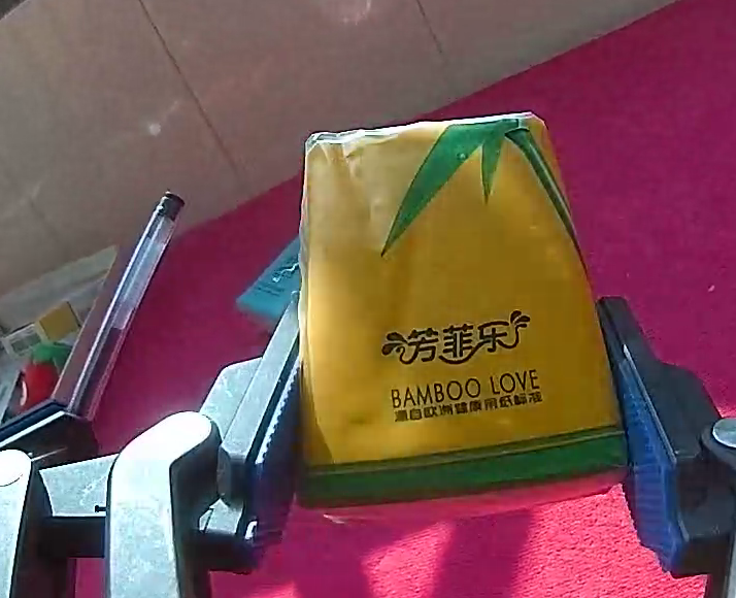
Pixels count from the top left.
### what's the real distance the spot at (724, 252) to the spot at (360, 473)
I need it in meters. Digits only.
0.236

### What depth does the camera see the spot at (724, 252) at, in meters? Digits only.
0.256

### camera to the spot at (505, 46) longer than camera to the spot at (350, 359)? Return a boolean.
True

### Roughly how far is the spot at (505, 46) from the spot at (667, 258) in the actual scene, in meters? Digits only.
0.279

### i need the depth for the spot at (360, 473)
I need it in meters. Digits only.
0.090

### Tell me the distance from the viewpoint to the spot at (667, 258). I need it in meters. Digits only.
0.274

### So which is further, the spot at (728, 507) or the spot at (604, 535)?
spot at (604, 535)

